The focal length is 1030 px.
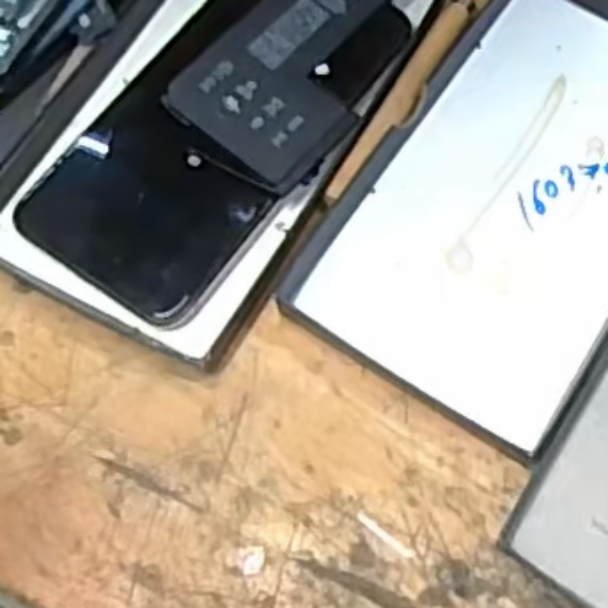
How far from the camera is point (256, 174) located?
0.373 m

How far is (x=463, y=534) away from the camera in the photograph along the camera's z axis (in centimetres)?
33.7

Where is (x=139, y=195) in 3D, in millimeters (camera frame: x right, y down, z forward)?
(-58, -39, 377)

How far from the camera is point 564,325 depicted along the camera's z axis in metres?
0.352

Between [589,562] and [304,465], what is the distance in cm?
9.6

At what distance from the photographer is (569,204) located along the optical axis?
37.2 centimetres

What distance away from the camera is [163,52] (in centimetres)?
39.9

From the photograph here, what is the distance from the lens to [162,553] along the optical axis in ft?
1.130

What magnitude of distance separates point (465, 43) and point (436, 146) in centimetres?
4.7

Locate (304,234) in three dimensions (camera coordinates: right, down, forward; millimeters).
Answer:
(0, -25, 370)

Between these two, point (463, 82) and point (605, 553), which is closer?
point (605, 553)

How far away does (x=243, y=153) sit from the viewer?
1.226 ft

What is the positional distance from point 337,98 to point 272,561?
16.2 centimetres

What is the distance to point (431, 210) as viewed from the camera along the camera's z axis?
376 mm

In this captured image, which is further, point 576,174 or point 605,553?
point 576,174

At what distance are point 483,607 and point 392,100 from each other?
179 millimetres

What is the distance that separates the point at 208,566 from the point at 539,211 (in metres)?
0.164

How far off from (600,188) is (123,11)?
0.646ft

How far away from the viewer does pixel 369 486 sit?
0.346m

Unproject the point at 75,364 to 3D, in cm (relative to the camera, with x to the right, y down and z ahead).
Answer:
(-7.6, 1.9, 36.8)
